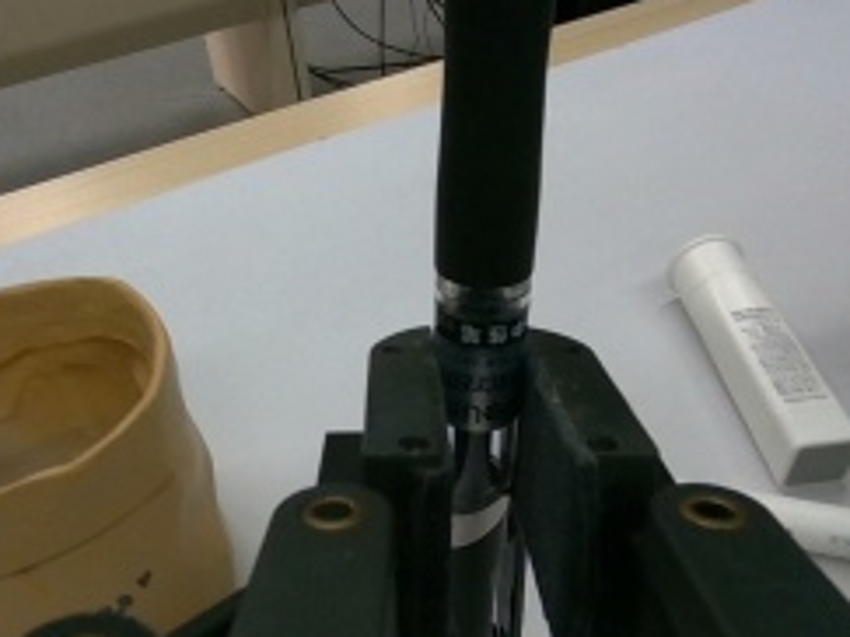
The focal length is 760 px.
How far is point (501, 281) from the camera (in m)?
0.090
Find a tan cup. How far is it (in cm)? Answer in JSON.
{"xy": [19, 379], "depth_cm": 18.8}
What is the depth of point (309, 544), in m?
0.066
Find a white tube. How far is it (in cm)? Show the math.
Pixel: (806, 435)
Opposite edges: (729, 383), (797, 339)
Apparent size = sqrt((797 - 729)^2 + (383 - 339)^2) = 81 px
Physical size ≈ 2.3 cm
Depth = focal length * physical size / apparent size = 760 * 2.3 / 81 = 21.6 cm
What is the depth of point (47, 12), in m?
1.417
